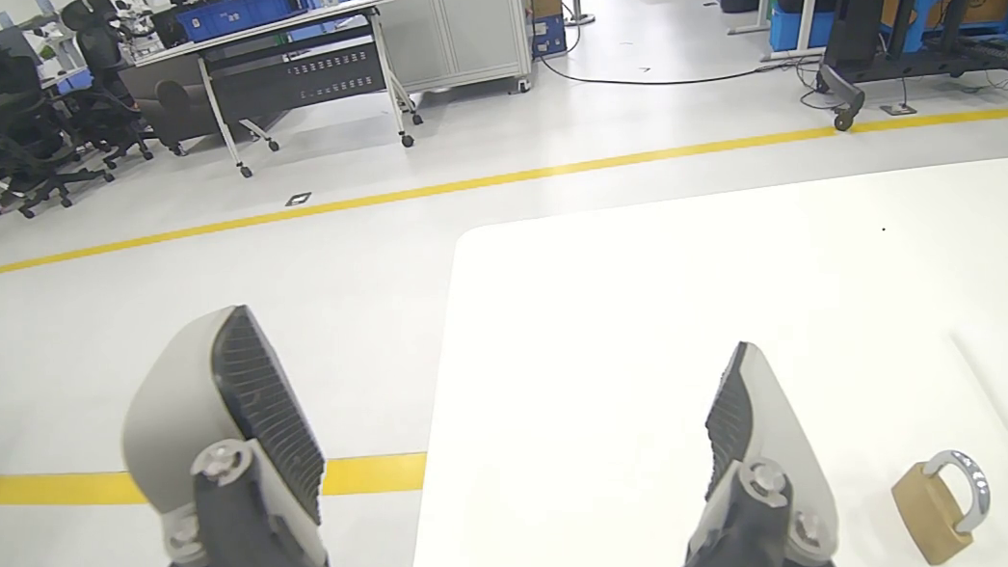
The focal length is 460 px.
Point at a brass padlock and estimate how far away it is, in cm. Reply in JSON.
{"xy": [936, 521], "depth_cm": 22.2}
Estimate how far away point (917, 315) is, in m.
0.340
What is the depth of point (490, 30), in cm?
287.5
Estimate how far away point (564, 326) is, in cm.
39.5
